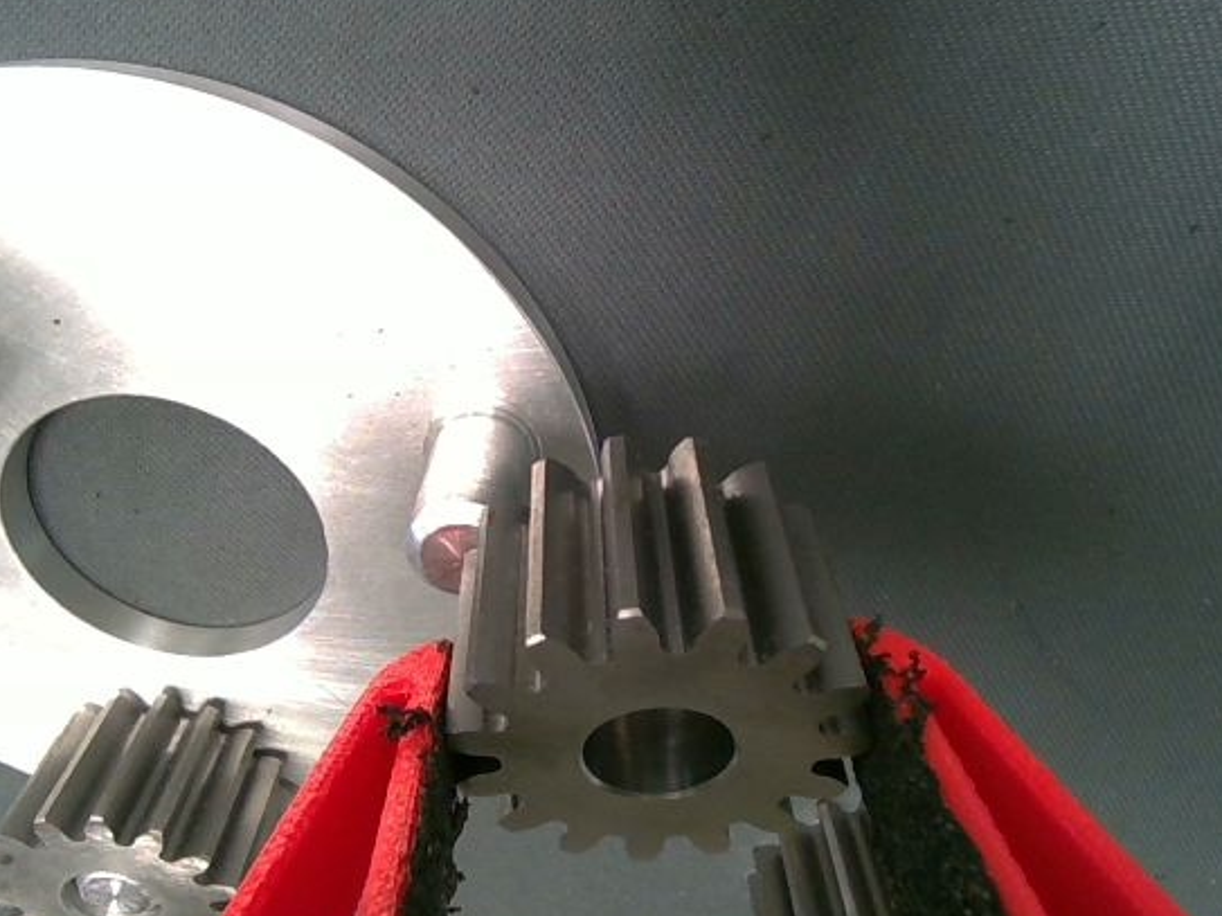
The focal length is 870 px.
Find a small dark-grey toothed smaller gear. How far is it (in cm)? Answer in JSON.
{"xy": [660, 674], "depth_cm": 7.6}
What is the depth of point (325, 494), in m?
0.132
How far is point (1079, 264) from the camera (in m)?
0.122
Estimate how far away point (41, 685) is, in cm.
15.3
